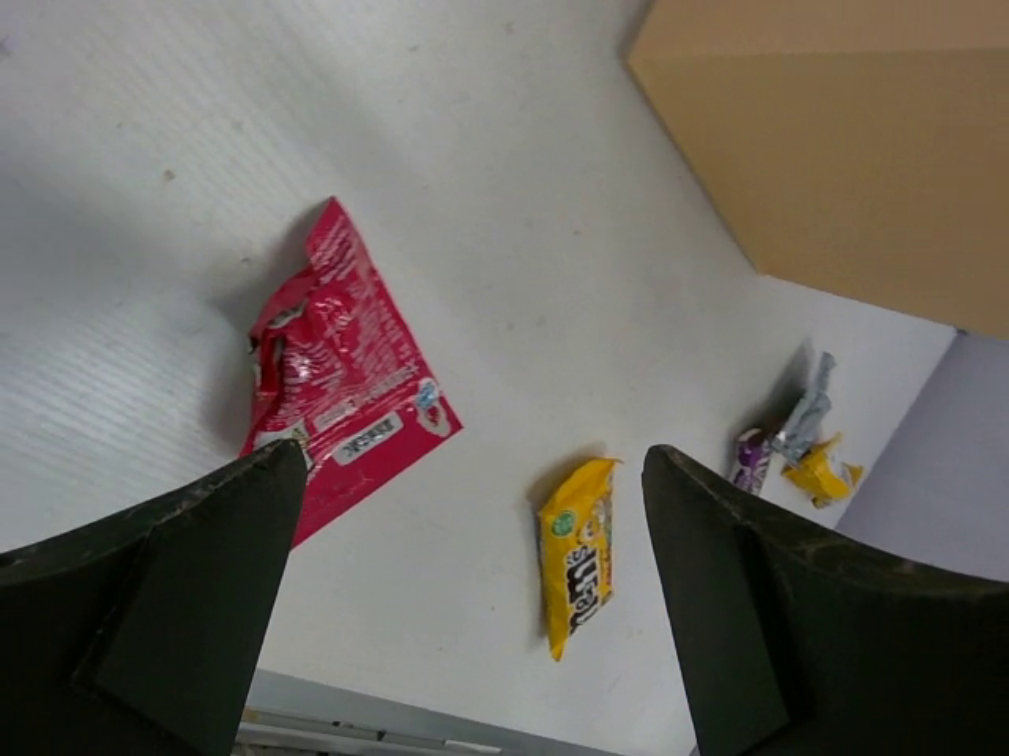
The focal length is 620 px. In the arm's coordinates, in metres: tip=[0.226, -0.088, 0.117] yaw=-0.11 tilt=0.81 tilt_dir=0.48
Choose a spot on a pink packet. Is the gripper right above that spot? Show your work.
Pink packet: pixel (344, 381)
Going straight down, the gripper lands at: (329, 359)
Gap right in the picture ≈ 0.007 m
Gap up in the picture ≈ -0.012 m
Picture right, in the arm's axes = (cos(yaw), sin(yaw)) = (cos(-0.11), sin(-0.11)) = (0.994, -0.110)
Picture up, in the arm's axes = (-sin(yaw), cos(yaw)) = (0.110, 0.994)
Move = gap right × picture right + gap up × picture up = 0.007 × (0.994, -0.110) + (-0.012) × (0.110, 0.994) = (0.006, -0.013) m
Goal = tip + move = (0.226, -0.088) + (0.006, -0.013) = (0.232, -0.101) m
Length of the move = √(0.006² + (-0.013)²) = 0.014 m
Lined up (within 0.02 m)? 0.014 < 0.02, so yes
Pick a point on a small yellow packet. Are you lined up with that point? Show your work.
Small yellow packet: pixel (576, 518)
Going straight down, the gripper lands at: (329, 359)
Gap right in the picture ≈ 0.139 m
Gap up in the picture ≈ -0.144 m
Picture right, in the arm's axes = (cos(yaw), sin(yaw)) = (cos(-0.11), sin(-0.11)) = (0.994, -0.110)
Picture up, in the arm's axes = (-sin(yaw), cos(yaw)) = (0.110, 0.994)
Move = gap right × picture right + gap up × picture up = 0.139 × (0.994, -0.110) + (-0.144) × (0.110, 0.994) = (0.122, -0.158) m
Goal = tip + move = (0.226, -0.088) + (0.122, -0.158) = (0.348, -0.246) m
Length of the move = √(0.122² + (-0.158)²) = 0.200 m
Lined up (within 0.02 m)? 0.200 ≥ 0.02, so no
